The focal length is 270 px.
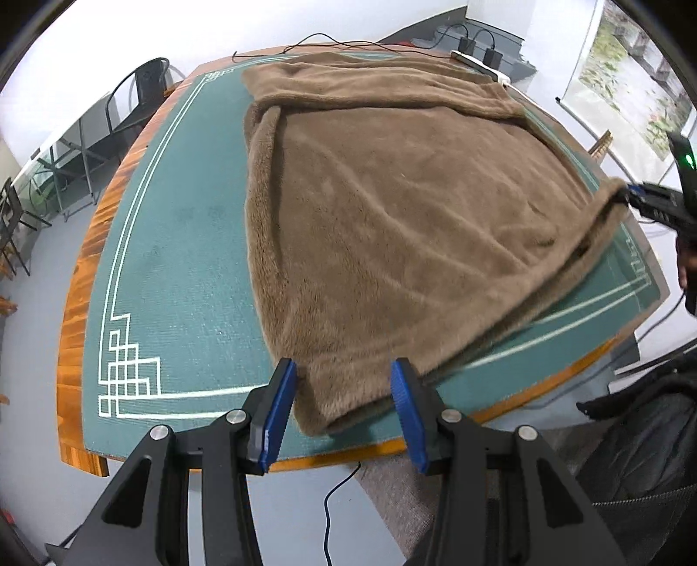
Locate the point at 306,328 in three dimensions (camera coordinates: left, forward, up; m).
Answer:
(0.022, 0.157, -0.019)

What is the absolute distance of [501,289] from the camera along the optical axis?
17.2cm

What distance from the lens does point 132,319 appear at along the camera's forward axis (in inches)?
6.55

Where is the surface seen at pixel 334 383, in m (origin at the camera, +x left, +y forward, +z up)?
(0.005, 0.140, -0.047)

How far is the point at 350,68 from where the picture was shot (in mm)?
307

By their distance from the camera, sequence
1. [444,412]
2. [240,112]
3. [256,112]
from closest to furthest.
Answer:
[444,412] < [256,112] < [240,112]

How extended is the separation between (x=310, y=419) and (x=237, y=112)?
0.397 m

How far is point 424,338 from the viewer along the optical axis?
15.6cm

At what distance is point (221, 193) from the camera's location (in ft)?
0.727

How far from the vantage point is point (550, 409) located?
0.473 feet

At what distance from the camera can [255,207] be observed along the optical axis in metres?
0.181

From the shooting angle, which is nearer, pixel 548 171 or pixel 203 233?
pixel 203 233

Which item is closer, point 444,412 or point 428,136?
point 444,412

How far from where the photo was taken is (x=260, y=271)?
6.57 inches

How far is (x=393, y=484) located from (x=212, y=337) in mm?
149

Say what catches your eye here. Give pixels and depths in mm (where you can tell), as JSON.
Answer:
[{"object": "brown fleece garment", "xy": [391, 217], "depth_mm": 195}, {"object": "wooden table", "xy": [79, 278]}, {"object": "green table mat", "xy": [173, 244], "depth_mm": 196}]

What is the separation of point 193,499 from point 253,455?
0.417 ft

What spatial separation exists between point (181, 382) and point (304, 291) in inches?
4.16
